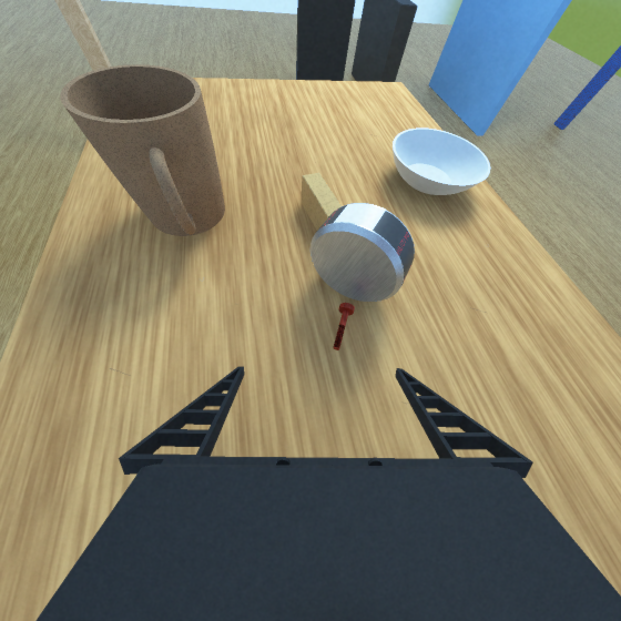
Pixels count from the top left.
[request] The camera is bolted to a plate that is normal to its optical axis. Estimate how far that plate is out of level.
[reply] 28°.
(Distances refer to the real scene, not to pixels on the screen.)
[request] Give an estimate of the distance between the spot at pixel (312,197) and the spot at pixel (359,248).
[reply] 12 cm.
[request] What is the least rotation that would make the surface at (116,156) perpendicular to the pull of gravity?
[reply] 88°.
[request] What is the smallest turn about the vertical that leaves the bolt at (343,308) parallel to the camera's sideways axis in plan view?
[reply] 73°.
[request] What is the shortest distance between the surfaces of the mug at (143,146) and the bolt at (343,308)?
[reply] 15 cm.
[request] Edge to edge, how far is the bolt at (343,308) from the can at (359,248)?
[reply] 1 cm.
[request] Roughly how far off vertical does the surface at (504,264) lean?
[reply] 90°.
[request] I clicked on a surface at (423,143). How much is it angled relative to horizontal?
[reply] 54°.
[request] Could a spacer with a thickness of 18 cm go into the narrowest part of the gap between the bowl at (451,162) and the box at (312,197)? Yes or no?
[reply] No.
